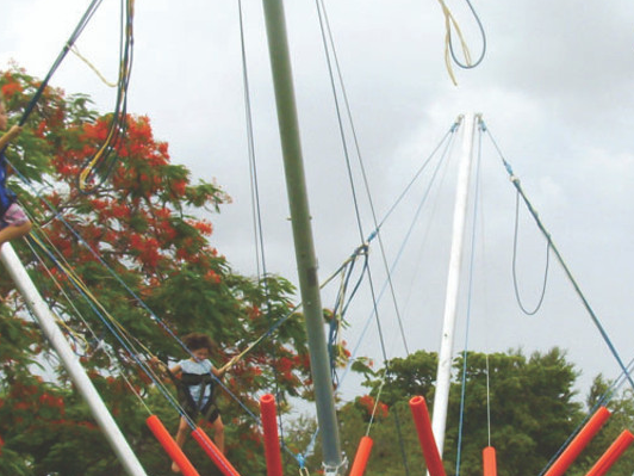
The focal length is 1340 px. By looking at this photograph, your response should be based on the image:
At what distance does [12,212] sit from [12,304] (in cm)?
834

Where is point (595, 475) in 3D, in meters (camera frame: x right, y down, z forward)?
(1.92, 1.63, 9.07)

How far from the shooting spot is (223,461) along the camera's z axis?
10120mm

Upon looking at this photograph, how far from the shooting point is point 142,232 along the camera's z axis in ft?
58.3

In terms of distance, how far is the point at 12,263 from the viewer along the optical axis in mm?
9919

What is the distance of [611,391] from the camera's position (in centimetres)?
830

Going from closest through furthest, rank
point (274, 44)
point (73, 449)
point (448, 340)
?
point (274, 44) → point (448, 340) → point (73, 449)

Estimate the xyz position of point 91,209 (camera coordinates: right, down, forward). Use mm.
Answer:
(-2832, -346, 17285)

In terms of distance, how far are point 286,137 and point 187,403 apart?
4.55 meters

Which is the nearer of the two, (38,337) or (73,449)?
(38,337)

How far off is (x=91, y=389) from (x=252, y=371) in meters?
6.98

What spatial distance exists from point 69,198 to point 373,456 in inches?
956

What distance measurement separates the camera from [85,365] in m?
17.7

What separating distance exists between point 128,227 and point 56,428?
402 cm

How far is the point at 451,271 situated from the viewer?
41.0 ft

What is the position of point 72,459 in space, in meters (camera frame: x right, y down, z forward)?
(-4.43, 4.03, 24.58)

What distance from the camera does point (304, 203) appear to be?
23.1 ft

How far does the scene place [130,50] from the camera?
28.7 feet

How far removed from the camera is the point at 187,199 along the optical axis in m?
18.2

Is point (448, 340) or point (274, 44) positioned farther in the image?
point (448, 340)

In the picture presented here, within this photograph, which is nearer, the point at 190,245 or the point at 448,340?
the point at 448,340

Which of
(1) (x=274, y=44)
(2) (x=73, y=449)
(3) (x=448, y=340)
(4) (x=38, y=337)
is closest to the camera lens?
(1) (x=274, y=44)

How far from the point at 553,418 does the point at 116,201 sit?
29.6m
